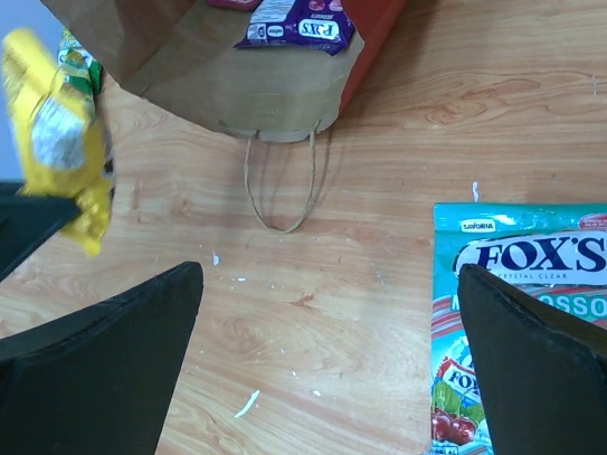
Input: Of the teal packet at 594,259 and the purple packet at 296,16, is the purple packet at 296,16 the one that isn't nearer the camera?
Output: yes
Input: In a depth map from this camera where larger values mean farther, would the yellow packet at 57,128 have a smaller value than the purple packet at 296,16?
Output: yes
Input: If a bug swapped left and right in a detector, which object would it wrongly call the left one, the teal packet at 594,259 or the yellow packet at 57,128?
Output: the teal packet
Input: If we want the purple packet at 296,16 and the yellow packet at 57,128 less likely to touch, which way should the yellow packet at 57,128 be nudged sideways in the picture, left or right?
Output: left
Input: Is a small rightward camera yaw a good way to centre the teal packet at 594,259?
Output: yes
